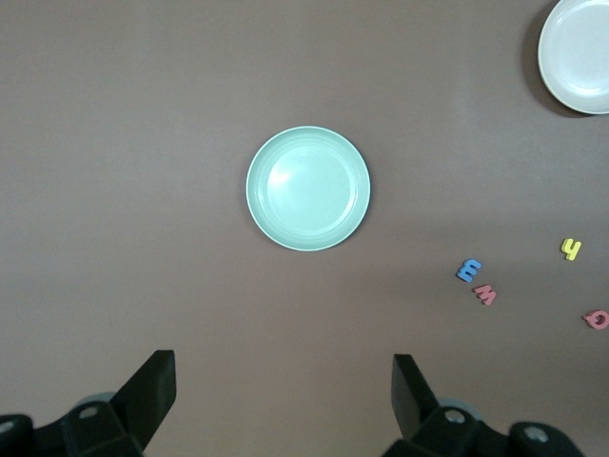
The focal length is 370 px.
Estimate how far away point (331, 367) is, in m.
0.653
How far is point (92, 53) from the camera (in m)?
0.601
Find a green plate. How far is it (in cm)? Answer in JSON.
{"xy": [307, 186], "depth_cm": 61.1}
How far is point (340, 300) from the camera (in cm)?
63.9
